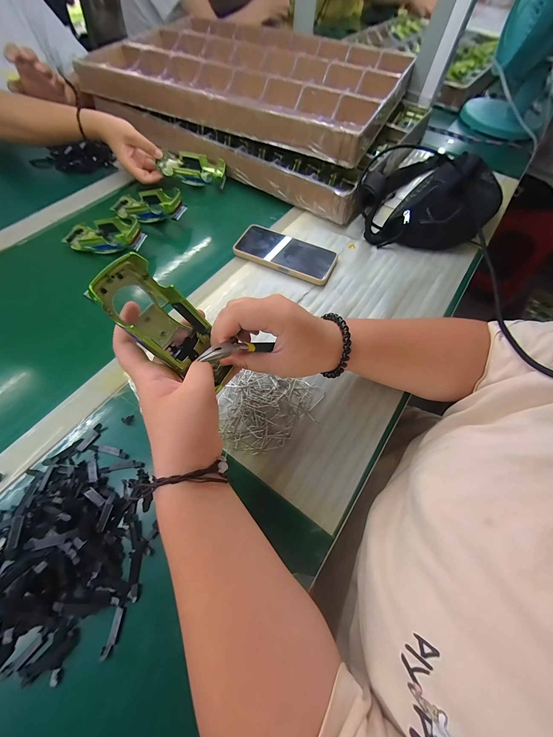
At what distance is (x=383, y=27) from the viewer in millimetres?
961

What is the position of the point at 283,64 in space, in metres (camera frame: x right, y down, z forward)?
(0.017, -0.725, 0.660)

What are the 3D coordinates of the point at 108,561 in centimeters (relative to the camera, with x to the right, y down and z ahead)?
(-15.3, 17.6, 25.3)

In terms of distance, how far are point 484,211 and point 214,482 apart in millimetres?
620

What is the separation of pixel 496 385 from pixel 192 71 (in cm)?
88.6

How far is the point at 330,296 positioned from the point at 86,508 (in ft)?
1.311

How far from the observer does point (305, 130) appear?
503 mm

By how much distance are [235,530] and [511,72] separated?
3.608 ft

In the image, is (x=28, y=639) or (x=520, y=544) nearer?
(x=520, y=544)

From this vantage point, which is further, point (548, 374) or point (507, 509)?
point (548, 374)

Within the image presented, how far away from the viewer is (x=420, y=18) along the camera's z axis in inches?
43.55

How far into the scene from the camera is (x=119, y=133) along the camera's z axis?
19.64 inches

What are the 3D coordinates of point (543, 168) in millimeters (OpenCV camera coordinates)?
(989, -740, 1025)

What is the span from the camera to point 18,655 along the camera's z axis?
0.758 feet

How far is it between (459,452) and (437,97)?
94.1cm

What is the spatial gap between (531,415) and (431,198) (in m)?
0.408

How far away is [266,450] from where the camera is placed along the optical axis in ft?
1.042

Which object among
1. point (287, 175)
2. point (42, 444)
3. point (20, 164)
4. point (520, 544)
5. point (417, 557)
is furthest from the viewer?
point (20, 164)

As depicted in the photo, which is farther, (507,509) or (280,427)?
(280,427)

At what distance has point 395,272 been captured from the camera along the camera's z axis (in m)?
0.461

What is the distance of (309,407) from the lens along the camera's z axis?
0.343 meters

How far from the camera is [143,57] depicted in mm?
638

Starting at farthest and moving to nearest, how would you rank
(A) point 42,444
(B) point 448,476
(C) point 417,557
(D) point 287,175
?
1. (D) point 287,175
2. (A) point 42,444
3. (B) point 448,476
4. (C) point 417,557
